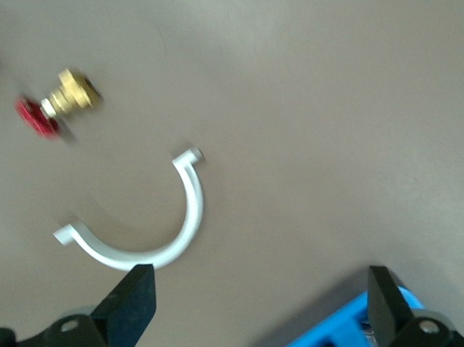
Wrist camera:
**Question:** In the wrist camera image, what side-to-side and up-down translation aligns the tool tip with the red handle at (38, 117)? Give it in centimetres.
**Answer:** Left 25.7 centimetres, up 7.5 centimetres

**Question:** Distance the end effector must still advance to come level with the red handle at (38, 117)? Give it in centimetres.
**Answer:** Roughly 23.3 centimetres

